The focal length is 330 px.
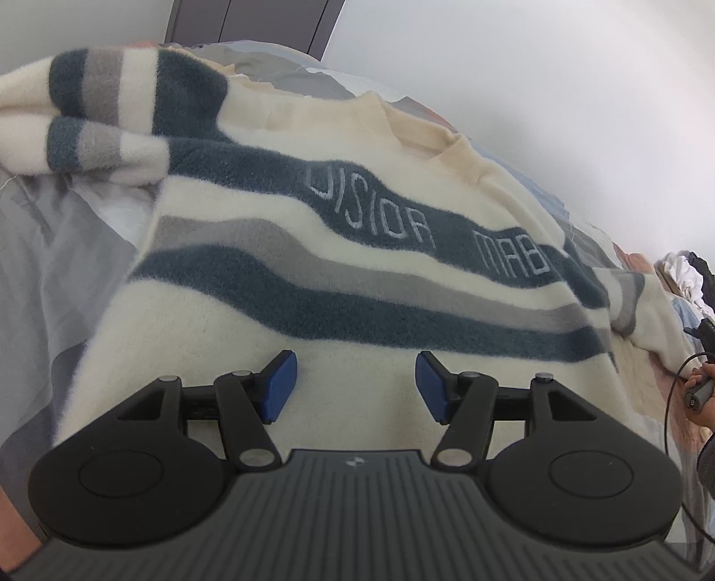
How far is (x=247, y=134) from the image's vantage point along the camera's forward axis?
0.31 meters

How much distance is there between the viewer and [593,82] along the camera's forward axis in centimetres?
83.1

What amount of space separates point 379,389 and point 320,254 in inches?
3.43

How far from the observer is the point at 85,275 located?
0.15m

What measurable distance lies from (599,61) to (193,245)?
4.452 ft

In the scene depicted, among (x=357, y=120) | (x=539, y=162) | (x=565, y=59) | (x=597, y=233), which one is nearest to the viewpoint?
(x=357, y=120)

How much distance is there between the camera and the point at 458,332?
0.22 m

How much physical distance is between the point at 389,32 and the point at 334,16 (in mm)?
237

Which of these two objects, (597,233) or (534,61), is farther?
(534,61)

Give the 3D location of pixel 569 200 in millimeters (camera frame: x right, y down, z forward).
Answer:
(830, -312, 1117)

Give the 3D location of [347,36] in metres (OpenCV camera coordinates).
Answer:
(-0.039, -0.950, 1.073)

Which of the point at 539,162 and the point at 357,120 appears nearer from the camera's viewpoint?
the point at 357,120

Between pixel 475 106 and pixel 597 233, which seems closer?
pixel 597 233

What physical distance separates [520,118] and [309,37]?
897 mm

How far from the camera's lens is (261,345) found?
0.15 meters

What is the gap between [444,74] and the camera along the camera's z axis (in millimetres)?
1044

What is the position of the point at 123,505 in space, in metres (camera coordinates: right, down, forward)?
(-0.042, 0.040, 0.039)

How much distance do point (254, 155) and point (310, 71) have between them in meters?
0.53

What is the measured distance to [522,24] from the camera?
823mm

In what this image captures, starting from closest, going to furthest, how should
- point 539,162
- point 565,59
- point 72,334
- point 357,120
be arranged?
point 72,334 < point 357,120 < point 565,59 < point 539,162

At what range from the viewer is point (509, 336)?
237 millimetres

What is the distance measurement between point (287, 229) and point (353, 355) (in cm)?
8.6

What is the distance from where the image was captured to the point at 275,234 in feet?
0.64
